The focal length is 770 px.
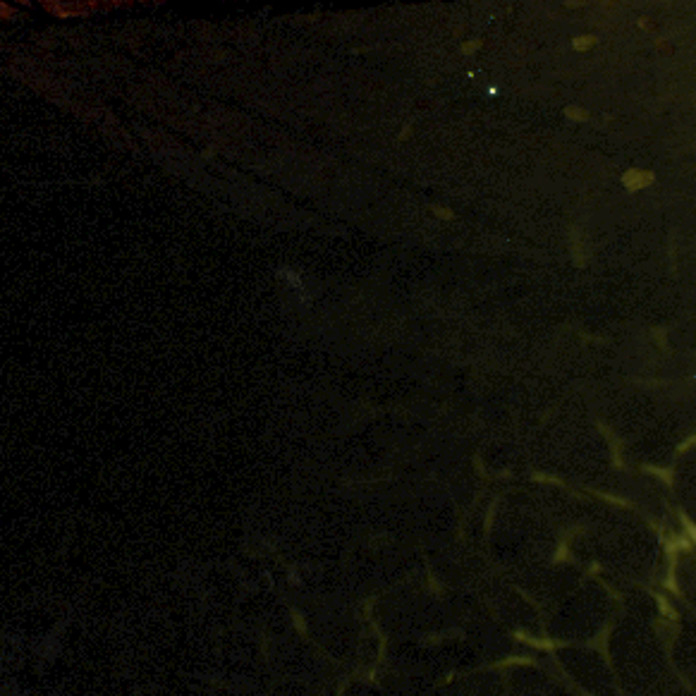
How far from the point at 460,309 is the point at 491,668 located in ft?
9.96

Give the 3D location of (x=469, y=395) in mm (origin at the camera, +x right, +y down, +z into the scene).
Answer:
(1087, 378, 7355)

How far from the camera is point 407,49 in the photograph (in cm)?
536

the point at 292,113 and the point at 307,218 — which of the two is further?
the point at 307,218

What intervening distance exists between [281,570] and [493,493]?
2.16 m

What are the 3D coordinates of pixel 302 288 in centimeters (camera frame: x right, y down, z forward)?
(-54, -71, 841)

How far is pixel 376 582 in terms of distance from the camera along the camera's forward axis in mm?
7215

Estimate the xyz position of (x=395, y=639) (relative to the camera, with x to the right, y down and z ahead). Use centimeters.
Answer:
(35, 238, 691)

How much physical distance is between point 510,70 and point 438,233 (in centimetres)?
229

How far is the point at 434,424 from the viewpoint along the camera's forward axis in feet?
24.6

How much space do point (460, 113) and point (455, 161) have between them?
582 mm

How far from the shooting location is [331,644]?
7.18 meters

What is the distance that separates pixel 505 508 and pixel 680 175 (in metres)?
3.12

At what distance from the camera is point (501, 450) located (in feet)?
23.5

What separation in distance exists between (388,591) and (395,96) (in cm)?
427

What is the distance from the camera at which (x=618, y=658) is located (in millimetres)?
6300

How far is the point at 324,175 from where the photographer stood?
13.8 feet

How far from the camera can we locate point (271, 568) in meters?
7.67

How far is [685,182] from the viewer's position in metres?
5.58
